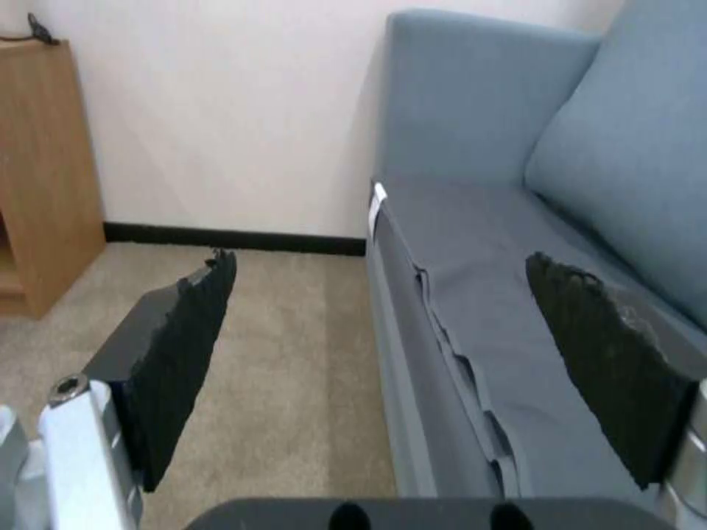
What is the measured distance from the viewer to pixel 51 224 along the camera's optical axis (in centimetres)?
87.2

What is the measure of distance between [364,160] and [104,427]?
1090 millimetres

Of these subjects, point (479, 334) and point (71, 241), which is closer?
point (479, 334)

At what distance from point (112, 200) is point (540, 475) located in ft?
4.016

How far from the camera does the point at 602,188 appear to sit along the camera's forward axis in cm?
68.2

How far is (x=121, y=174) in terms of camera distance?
105.6cm

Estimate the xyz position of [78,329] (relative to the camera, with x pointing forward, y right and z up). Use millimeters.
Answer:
(833, -652, -114)

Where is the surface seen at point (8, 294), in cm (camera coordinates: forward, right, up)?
(81.5, -79.8, -5.1)

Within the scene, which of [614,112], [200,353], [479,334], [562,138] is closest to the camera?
[200,353]

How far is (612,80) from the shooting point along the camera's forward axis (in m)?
0.731

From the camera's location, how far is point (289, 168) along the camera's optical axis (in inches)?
43.53

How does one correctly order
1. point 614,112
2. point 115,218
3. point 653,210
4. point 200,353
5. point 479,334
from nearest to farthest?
point 200,353
point 479,334
point 653,210
point 614,112
point 115,218

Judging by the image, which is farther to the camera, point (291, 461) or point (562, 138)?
point (562, 138)

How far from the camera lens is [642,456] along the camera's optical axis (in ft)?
0.273

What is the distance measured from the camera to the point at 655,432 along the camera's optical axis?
0.262 feet

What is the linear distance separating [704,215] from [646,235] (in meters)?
0.080

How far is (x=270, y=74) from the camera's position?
3.271ft

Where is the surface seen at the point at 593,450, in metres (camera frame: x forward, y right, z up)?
(0.322, 0.217, -0.127)

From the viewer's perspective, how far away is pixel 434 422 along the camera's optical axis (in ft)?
1.319

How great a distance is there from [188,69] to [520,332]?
0.967m

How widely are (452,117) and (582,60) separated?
32.0 centimetres

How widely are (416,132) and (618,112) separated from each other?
1.399 ft
